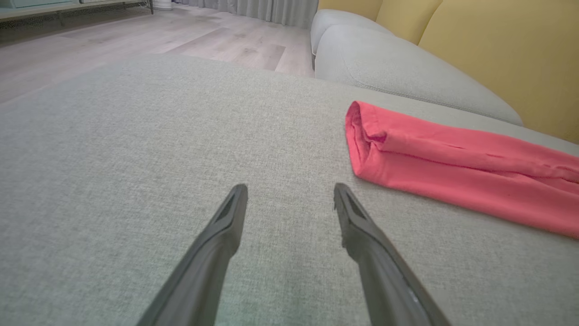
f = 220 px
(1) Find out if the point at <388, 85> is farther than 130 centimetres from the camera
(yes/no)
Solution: no
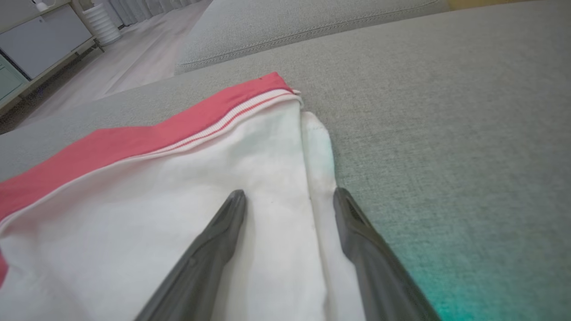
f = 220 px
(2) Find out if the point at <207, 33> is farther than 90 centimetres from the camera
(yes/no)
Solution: no
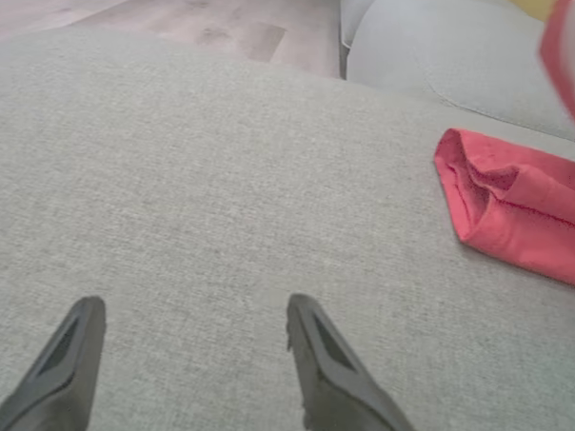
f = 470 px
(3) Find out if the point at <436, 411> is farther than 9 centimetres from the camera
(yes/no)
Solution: yes
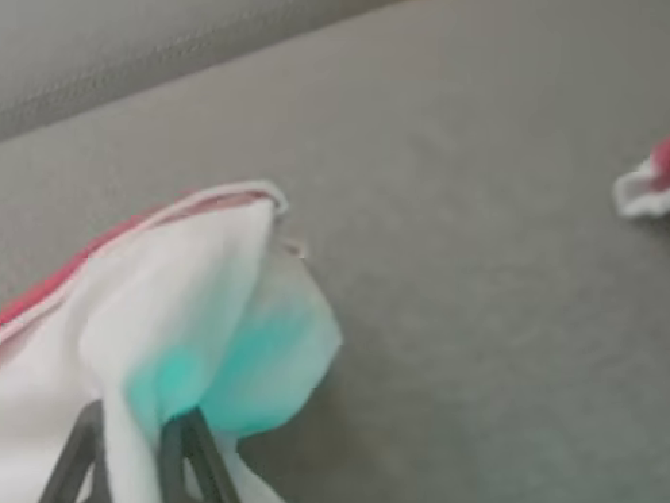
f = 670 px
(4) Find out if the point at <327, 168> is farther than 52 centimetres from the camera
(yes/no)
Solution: no
